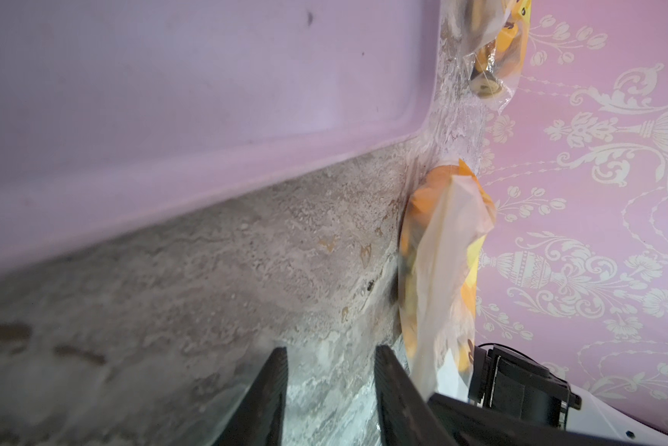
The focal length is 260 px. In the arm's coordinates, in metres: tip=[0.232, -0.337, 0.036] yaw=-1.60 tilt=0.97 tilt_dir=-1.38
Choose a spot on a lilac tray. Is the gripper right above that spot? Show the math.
Lilac tray: pixel (153, 100)
Spot straight below the gripper: (287, 331)
Error right in the picture ≈ -0.036 m
Error up in the picture ≈ 0.082 m
Picture right, in the arm's axes = (cos(yaw), sin(yaw)) = (cos(-1.60), sin(-1.60)) = (-0.029, -1.000)
Picture up, in the arm's axes = (-sin(yaw), cos(yaw)) = (1.000, -0.029)
Move = error right × picture right + error up × picture up = -0.036 × (-0.029, -1.000) + 0.082 × (1.000, -0.029) = (0.083, 0.034) m
New position = tip + move = (0.232, -0.337) + (0.083, 0.034) = (0.315, -0.303) m
Distance to move = √(0.083² + 0.034²) = 0.090 m
Lined up (within 0.02 m)? 0.090 ≥ 0.02, so no
